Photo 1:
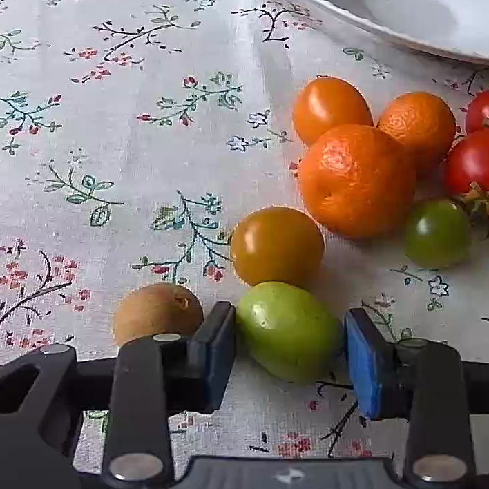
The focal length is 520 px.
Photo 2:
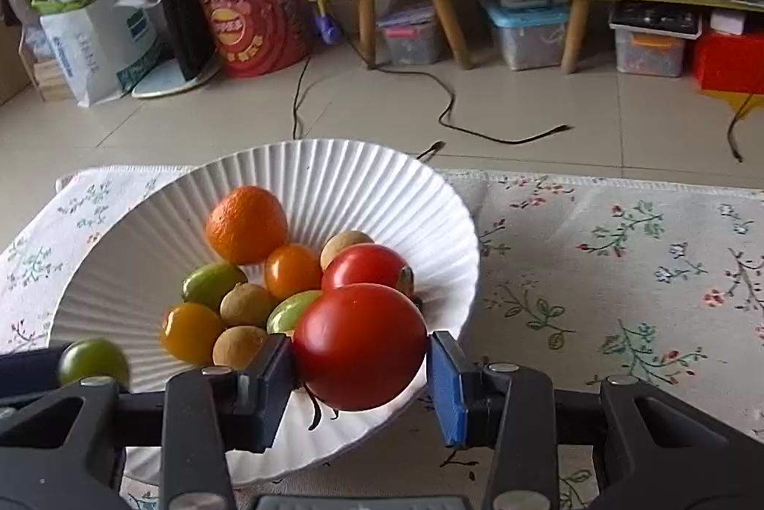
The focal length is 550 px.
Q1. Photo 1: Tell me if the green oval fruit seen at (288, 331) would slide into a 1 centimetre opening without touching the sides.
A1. No

